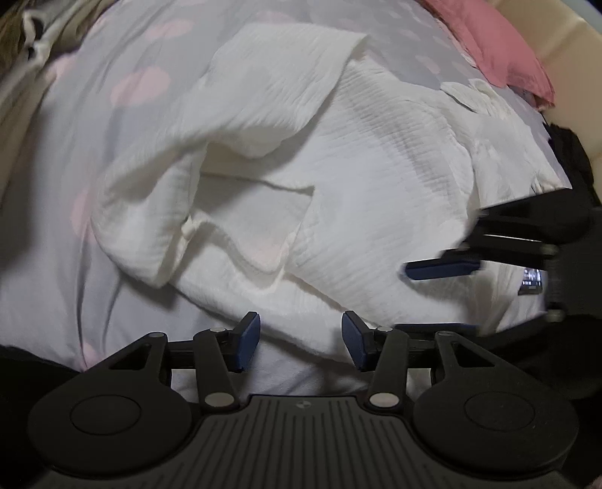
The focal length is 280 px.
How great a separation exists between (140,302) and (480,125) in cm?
54.7

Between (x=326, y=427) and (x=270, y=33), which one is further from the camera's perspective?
(x=270, y=33)

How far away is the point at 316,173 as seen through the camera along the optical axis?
0.237m

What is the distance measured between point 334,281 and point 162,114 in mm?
213

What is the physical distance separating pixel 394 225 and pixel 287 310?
12.0cm

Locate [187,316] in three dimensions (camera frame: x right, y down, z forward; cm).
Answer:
(-8.2, 4.5, 18.7)

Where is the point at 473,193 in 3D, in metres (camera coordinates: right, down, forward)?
(0.215, -0.076, 0.303)

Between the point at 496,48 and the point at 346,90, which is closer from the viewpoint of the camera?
the point at 346,90

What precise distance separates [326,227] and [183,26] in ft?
1.150

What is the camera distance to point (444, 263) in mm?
199

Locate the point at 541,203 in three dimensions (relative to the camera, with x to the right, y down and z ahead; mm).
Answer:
(186, -39, 157)

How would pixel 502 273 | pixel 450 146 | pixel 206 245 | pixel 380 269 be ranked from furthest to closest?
pixel 450 146
pixel 502 273
pixel 380 269
pixel 206 245

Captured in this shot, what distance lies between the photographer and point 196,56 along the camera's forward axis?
0.823 feet

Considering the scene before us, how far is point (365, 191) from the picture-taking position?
24.4cm

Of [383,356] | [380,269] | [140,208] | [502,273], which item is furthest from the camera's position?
[502,273]

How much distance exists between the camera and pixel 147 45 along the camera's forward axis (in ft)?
0.786

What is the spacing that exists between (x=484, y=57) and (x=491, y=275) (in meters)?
0.767

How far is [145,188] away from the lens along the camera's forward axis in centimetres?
15.4

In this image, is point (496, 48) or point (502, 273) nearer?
point (502, 273)

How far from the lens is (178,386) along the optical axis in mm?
167

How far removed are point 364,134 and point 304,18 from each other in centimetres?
29.2

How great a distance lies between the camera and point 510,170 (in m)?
0.377

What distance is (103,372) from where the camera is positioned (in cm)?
5.9
